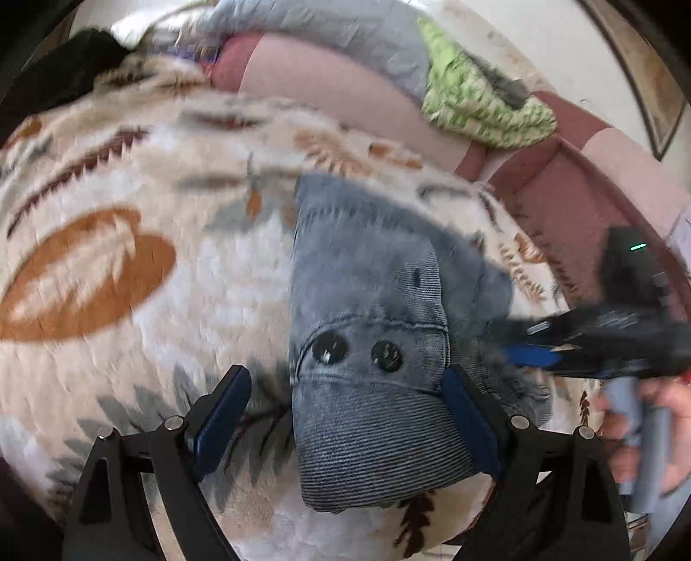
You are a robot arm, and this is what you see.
<question>Any idea how far the leaf-print bedspread at pixel (130, 215) is from the spot at (293, 208) (centimeters)? Digits only.</question>
<answer>14.1</answer>
<question>Checking: how far is the jeans at pixel (367, 345) from my camera right now (centimeters)? Digits only.</question>
<answer>10.9</answer>
<question>Is the leaf-print bedspread at pixel (130, 215) further back in the scene than the spot at (293, 208)?</question>
<answer>Nope.</answer>
<question>How much more distant than the spot at (246, 489) is the spot at (128, 235) (centimeters)? Digits only.</question>
<answer>4.2</answer>
<question>what depth is the spot at (126, 276) at
(Unit: centimeters) Digits only.</question>
<answer>11.7</answer>
<question>What's the range from the camera to the spot at (388, 165) (centimeters)? Digits only.</question>
<answer>40.7</answer>
<question>What's the camera depth reading for the spot at (452, 403) (centimeters)? Digits only.</question>
<answer>9.5</answer>
<question>The spot at (491, 458): less than 2.8 centimetres from camera?</question>
<answer>Nope.</answer>
